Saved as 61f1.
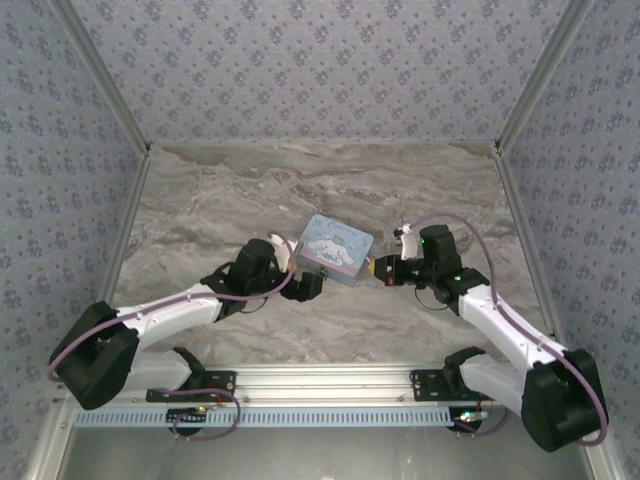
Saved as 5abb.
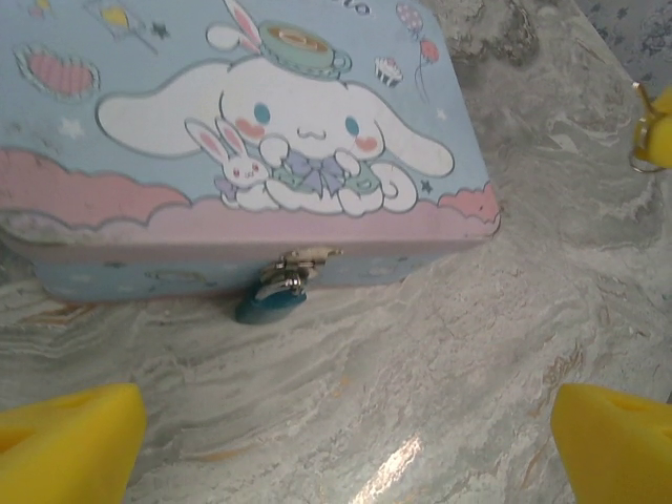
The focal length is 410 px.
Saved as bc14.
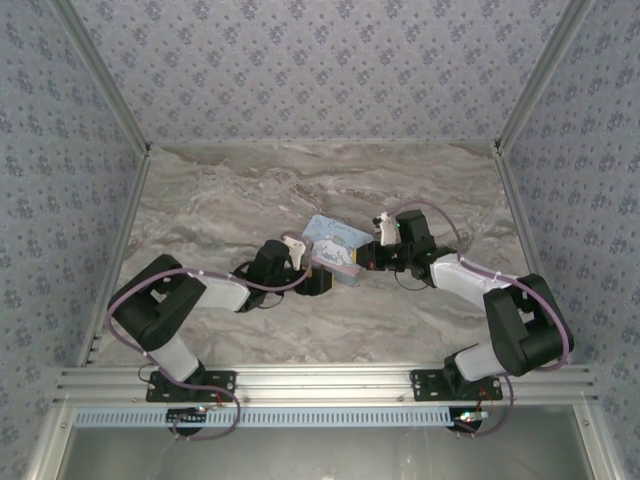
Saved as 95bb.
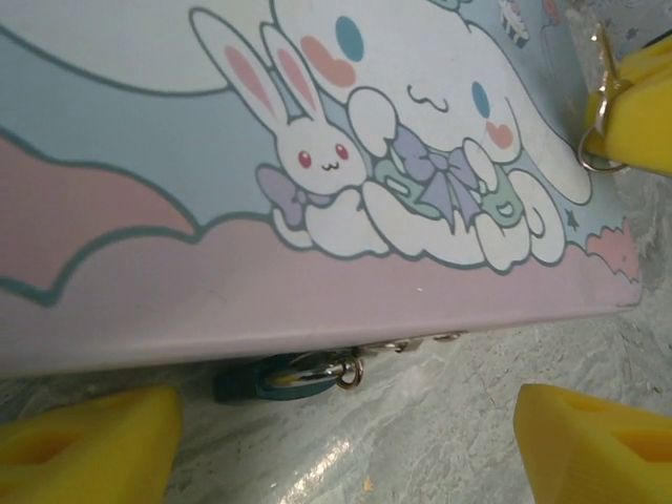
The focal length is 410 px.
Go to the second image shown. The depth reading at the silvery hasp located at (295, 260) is 143 millimeters.
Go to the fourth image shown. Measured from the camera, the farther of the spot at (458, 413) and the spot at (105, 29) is the spot at (458, 413).
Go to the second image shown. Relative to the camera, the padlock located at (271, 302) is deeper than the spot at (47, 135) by 56 millimeters.
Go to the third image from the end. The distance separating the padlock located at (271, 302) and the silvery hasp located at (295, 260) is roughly 28 millimeters.
